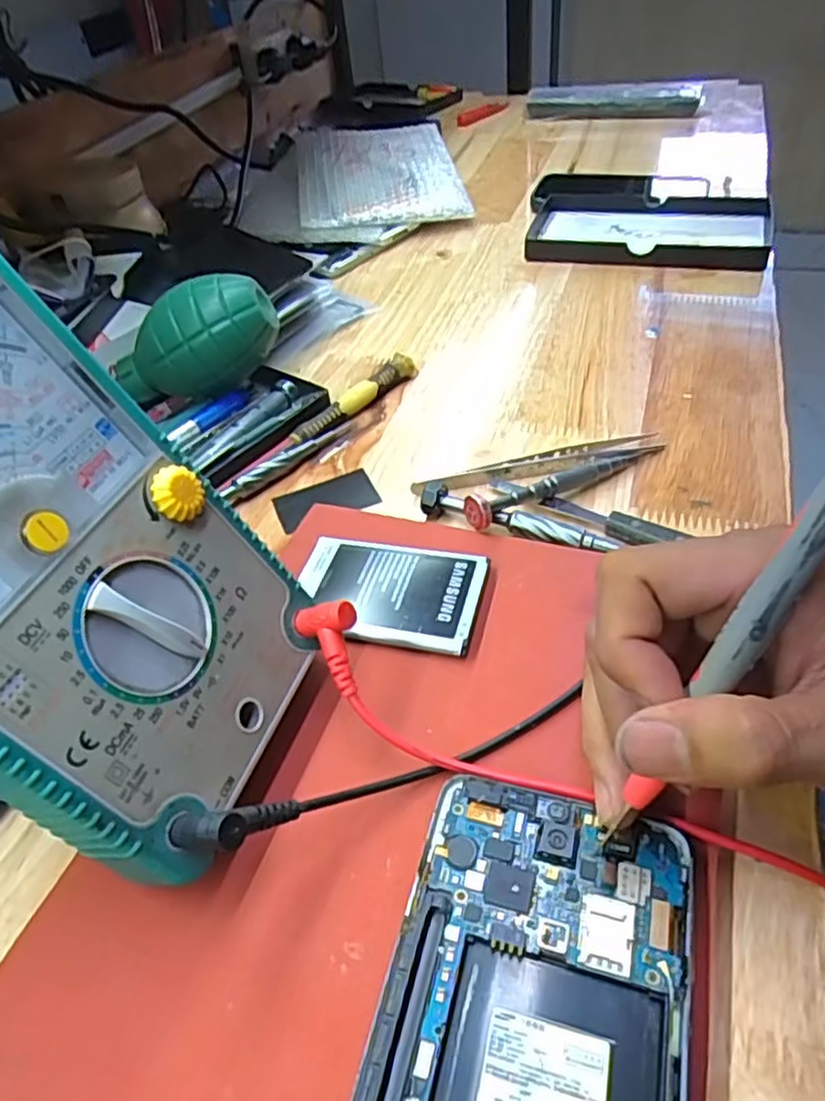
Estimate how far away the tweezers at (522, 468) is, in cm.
35.4
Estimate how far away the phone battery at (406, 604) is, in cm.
29.1
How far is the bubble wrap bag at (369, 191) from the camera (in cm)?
65.0
